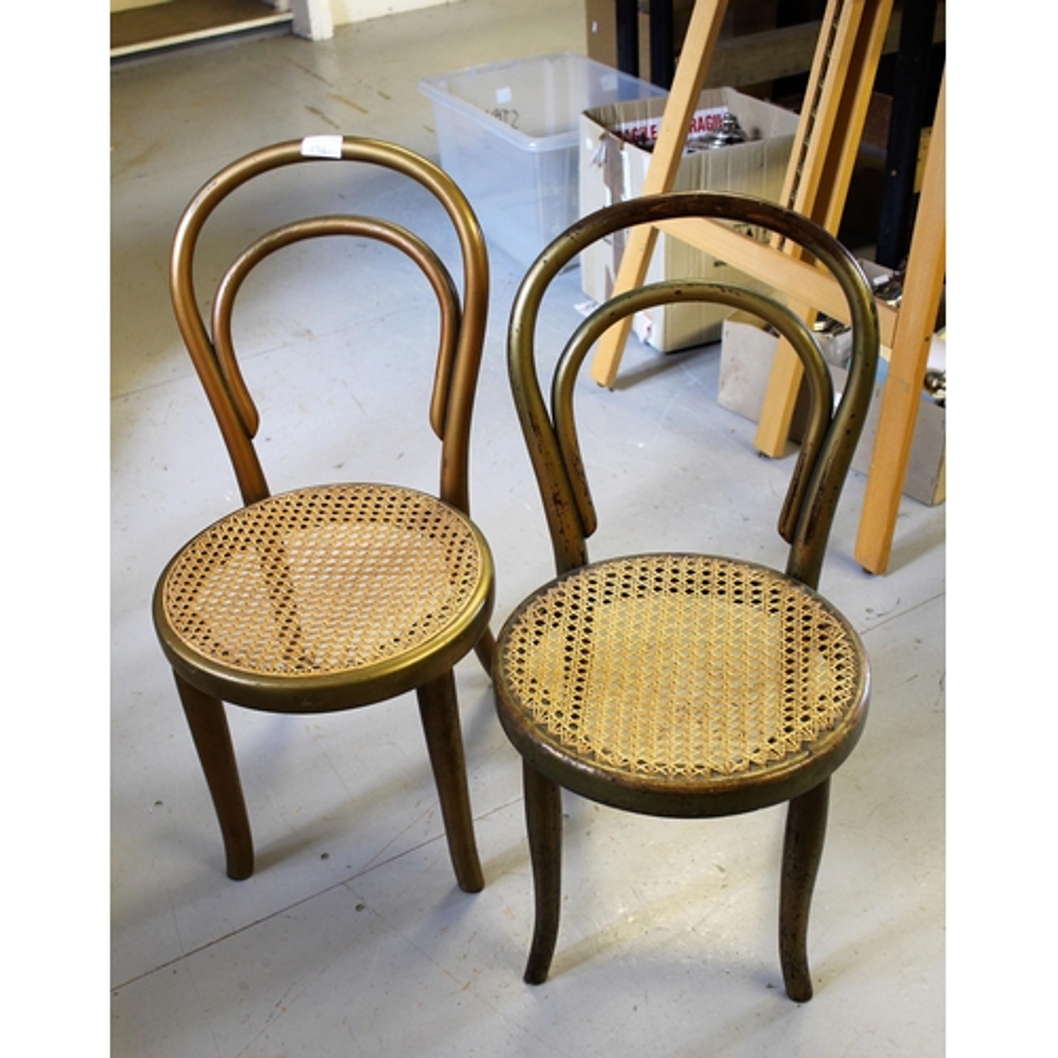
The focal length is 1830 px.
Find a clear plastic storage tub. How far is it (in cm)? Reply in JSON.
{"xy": [521, 140], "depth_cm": 234.4}
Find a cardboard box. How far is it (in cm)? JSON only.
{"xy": [692, 174], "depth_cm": 212.0}
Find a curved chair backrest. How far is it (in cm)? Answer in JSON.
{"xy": [822, 415], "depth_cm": 143.9}
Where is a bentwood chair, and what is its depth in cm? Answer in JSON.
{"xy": [684, 618], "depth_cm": 143.2}
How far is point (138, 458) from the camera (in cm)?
212.9
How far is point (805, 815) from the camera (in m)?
1.406
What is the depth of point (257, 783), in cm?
169.5
